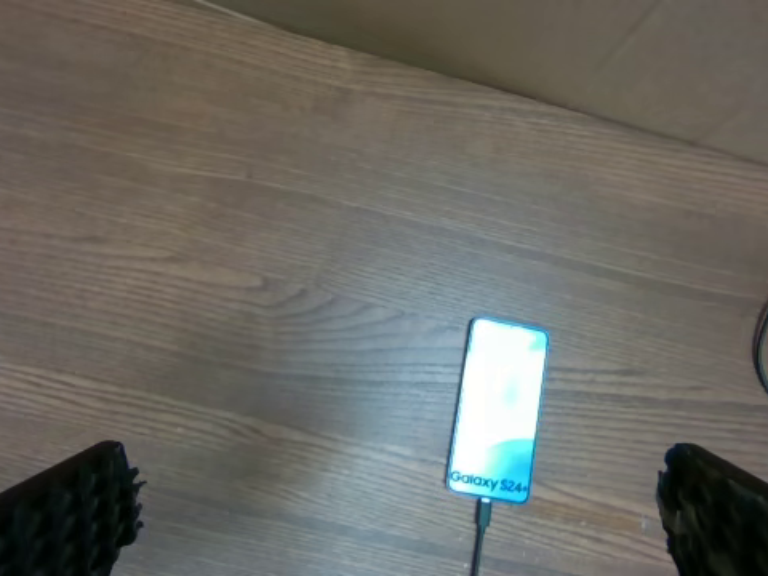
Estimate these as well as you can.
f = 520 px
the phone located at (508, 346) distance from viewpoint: 486 millimetres
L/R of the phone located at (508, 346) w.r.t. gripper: right
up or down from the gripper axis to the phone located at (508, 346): down
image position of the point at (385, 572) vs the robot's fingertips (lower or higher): lower
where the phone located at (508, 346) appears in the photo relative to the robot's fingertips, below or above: above
